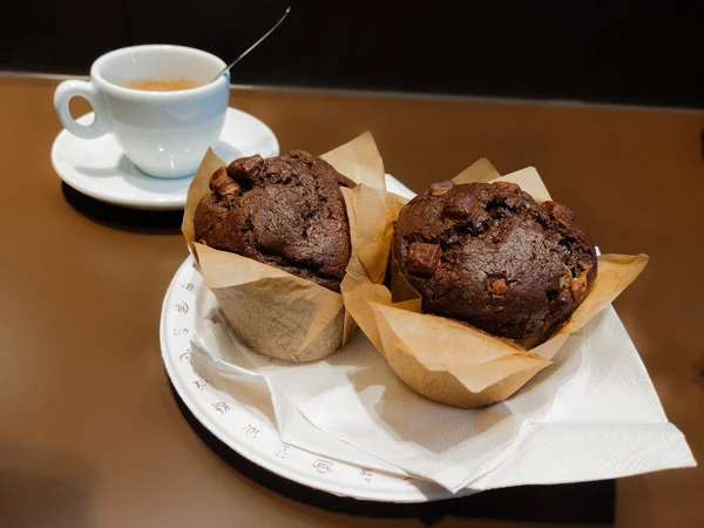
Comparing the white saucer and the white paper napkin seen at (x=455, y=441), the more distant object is the white saucer.
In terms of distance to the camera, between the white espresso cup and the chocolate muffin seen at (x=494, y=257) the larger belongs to the white espresso cup.
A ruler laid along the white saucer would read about 11.5 cm.
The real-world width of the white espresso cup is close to 6.4 cm.
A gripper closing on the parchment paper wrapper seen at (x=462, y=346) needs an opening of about 10.2 cm.
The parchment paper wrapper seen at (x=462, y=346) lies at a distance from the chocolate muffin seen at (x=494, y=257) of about 3.7 cm.
